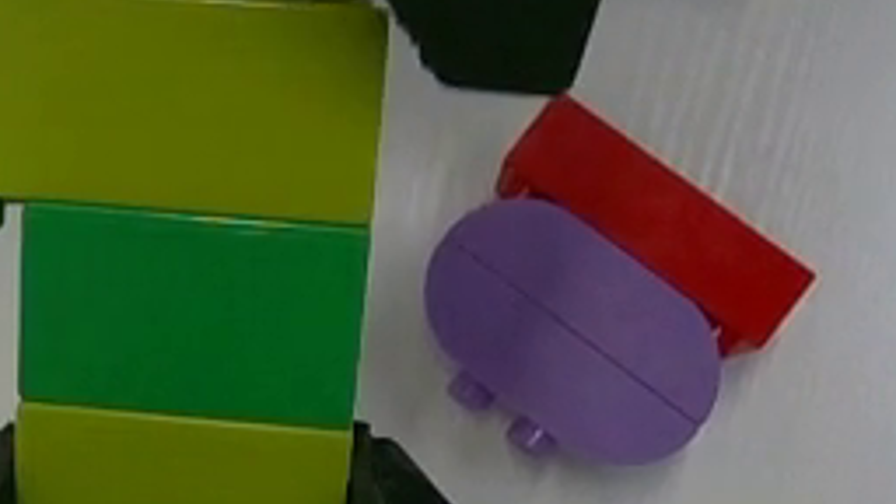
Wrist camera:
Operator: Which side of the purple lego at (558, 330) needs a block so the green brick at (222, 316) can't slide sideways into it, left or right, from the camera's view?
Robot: left
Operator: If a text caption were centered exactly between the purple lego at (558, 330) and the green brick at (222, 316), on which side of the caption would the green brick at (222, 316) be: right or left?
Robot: left
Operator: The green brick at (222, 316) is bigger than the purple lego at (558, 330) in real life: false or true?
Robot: false
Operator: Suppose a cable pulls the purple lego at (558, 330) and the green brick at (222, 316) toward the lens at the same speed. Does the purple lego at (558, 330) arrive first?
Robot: no
